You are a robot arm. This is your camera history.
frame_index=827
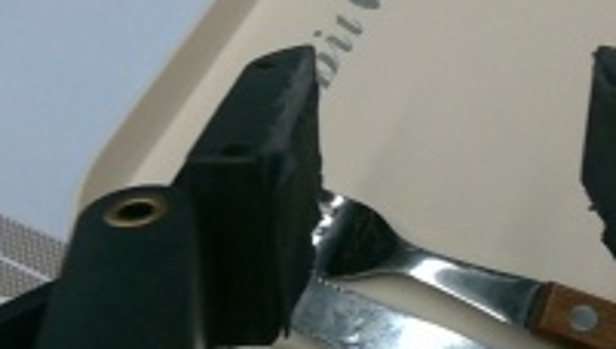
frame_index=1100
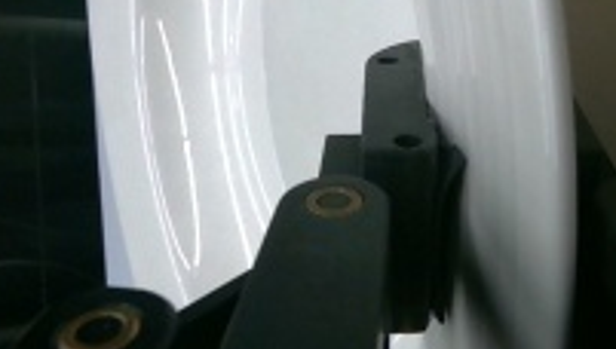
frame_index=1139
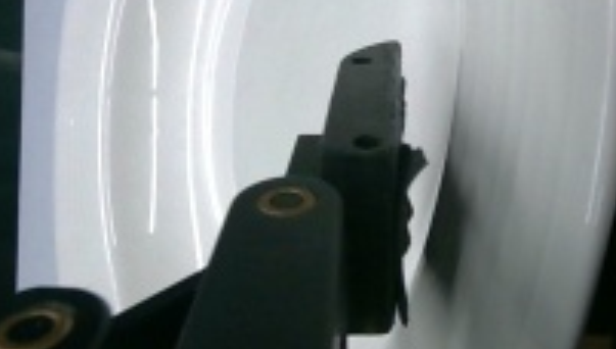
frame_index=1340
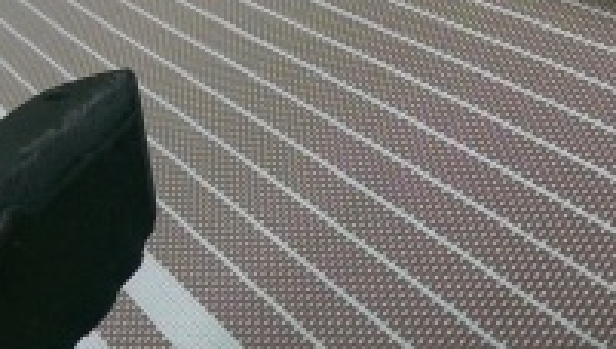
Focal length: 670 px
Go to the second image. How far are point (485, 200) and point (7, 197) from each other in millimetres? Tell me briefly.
Best guess: 1638 mm.
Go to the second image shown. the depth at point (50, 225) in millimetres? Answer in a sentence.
The camera is 1682 mm from point (50, 225).
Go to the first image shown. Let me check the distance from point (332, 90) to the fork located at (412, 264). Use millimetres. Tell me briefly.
Close to 72 mm.
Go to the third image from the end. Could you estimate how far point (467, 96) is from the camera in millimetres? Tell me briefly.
82 mm, roughly.
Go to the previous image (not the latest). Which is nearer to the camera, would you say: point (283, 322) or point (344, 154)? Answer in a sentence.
The closer one is point (283, 322).
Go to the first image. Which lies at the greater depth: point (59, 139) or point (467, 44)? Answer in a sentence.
Point (59, 139) is deeper.
